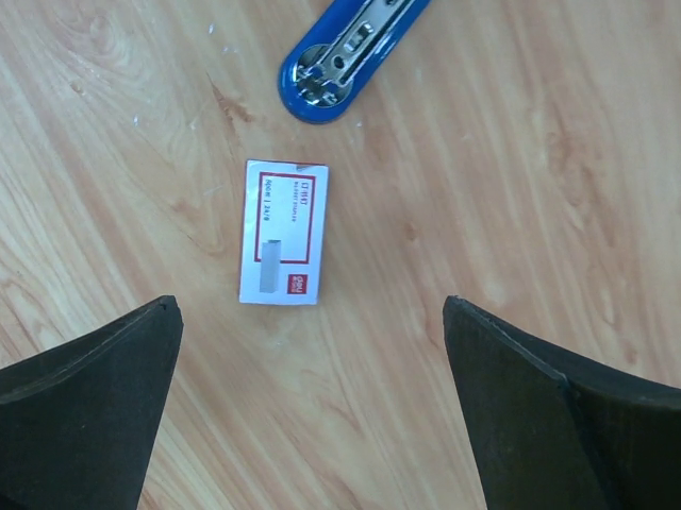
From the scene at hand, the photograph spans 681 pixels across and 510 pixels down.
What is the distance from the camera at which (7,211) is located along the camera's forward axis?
195mm

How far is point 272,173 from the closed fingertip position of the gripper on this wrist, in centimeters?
8.6

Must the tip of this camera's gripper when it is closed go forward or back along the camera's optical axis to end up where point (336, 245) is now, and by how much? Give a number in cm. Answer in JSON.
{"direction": "forward", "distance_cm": 9.1}

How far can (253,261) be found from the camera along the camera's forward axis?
0.217m

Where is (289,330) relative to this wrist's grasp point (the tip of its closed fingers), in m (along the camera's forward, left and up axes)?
(0.093, 0.013, -0.023)

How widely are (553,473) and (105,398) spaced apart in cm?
8.7

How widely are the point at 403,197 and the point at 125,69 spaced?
14.8 centimetres

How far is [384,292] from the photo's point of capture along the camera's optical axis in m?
0.252

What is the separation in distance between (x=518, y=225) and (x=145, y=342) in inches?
8.65

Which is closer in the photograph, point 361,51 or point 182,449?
point 361,51

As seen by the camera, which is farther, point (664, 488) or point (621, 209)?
point (621, 209)

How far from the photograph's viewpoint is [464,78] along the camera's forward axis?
0.241 meters

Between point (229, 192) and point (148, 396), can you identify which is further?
point (229, 192)

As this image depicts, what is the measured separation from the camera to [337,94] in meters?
0.213

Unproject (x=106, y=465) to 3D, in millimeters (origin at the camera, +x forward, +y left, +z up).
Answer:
(92, 49, -44)

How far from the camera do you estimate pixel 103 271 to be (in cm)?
21.1

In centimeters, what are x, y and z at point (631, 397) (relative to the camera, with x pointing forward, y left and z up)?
(6.8, -4.2, -2.1)

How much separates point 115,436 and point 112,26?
6.99 inches

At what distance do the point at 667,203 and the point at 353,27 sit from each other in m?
0.230

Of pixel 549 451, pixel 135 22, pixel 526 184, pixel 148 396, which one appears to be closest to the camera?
pixel 549 451

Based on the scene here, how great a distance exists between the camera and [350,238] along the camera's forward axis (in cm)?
24.1

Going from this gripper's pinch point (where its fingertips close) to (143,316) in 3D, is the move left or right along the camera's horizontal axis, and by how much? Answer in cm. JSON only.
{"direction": "left", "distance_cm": 3.8}

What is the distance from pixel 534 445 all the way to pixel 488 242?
18.6 cm

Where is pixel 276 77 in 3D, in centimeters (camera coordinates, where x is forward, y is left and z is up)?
(21.5, 3.1, 8.5)

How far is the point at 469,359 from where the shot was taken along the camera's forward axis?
126 mm

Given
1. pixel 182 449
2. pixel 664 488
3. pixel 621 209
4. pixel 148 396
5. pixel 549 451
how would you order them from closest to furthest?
pixel 664 488, pixel 549 451, pixel 148 396, pixel 182 449, pixel 621 209

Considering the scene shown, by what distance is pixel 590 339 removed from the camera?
11.71 inches
